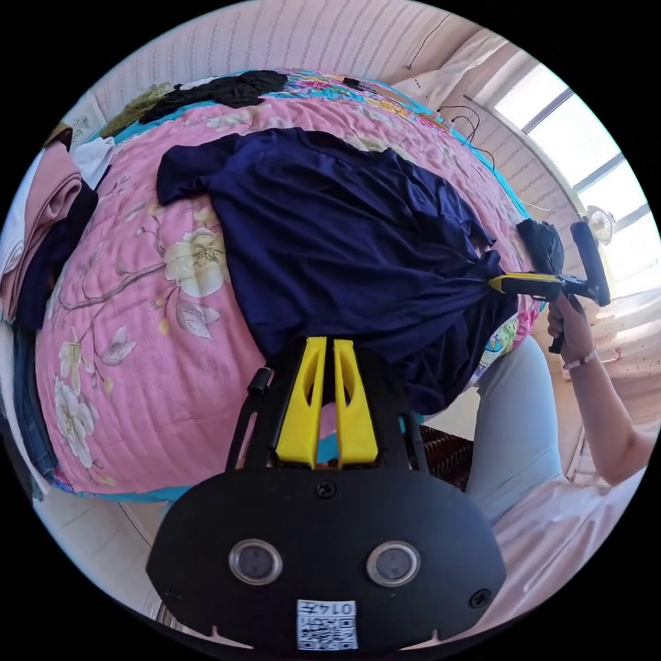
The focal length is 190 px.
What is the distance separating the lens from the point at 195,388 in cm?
13.1

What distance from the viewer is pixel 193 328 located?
0.448 ft

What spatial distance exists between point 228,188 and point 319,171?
112 mm

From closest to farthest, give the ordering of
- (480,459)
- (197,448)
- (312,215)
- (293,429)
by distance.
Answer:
1. (293,429)
2. (197,448)
3. (312,215)
4. (480,459)

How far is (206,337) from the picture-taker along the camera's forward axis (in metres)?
0.139

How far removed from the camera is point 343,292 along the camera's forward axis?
0.570ft

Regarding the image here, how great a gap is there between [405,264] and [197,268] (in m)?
0.210

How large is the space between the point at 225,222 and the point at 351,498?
0.218m

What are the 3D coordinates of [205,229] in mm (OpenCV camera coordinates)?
(-122, -103, 146)

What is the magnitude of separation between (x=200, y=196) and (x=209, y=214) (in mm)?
38

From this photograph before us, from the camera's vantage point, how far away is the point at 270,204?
0.560 feet

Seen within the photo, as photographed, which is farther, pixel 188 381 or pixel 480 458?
pixel 480 458

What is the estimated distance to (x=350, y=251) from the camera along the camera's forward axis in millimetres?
183

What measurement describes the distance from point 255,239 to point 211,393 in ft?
0.463

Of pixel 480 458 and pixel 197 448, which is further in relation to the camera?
pixel 480 458

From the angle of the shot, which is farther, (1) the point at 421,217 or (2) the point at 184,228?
(1) the point at 421,217

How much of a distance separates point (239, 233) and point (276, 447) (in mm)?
179

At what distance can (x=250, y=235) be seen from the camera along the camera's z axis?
160 millimetres

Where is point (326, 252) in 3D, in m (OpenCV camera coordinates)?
(-0.006, -0.082, 0.177)

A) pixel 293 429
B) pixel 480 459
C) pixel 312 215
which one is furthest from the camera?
pixel 480 459

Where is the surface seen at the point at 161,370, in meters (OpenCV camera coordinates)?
(-0.144, 0.029, 0.124)

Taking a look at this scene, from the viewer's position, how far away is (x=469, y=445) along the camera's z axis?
30.7cm

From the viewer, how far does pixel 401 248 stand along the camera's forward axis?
0.199 metres
